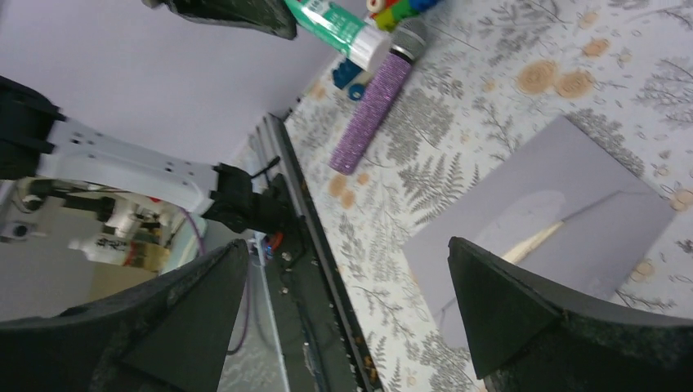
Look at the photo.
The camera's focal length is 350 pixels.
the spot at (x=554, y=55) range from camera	36cm.
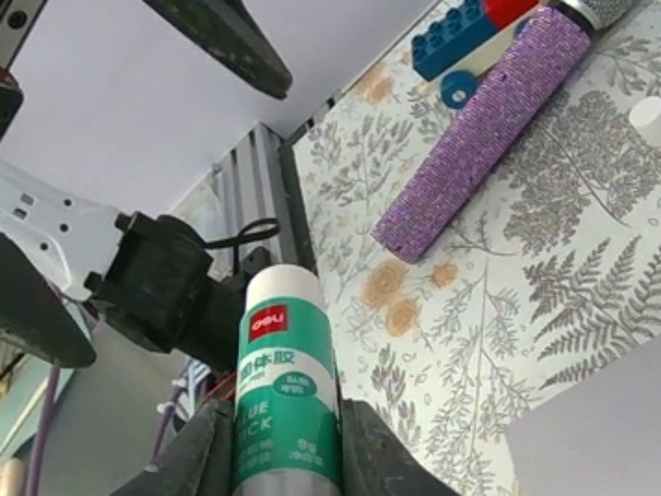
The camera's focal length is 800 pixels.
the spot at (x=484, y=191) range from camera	54cm.
